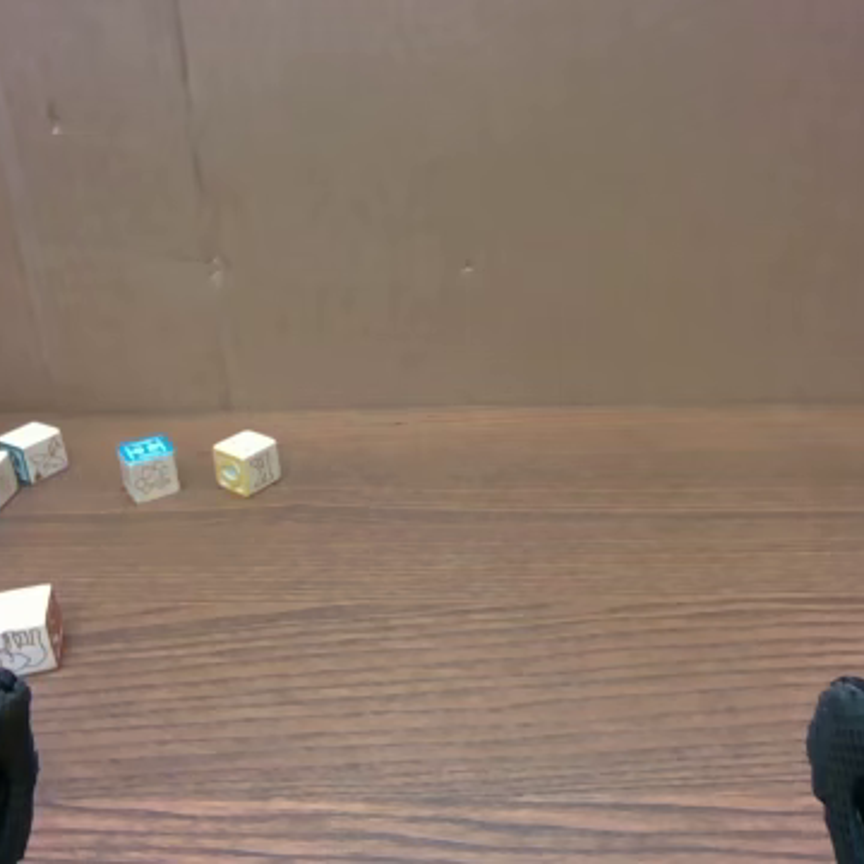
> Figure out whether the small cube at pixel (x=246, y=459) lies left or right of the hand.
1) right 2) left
2
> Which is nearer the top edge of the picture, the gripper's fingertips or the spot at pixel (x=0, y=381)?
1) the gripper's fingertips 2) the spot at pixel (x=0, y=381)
2
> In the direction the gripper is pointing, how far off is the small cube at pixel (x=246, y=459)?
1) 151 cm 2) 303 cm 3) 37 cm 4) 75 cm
3
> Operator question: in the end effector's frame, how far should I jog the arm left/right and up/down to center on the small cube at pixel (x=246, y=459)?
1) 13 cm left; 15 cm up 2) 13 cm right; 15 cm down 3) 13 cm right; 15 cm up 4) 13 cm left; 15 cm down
4
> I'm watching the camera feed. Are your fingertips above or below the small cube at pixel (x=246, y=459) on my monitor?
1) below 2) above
1
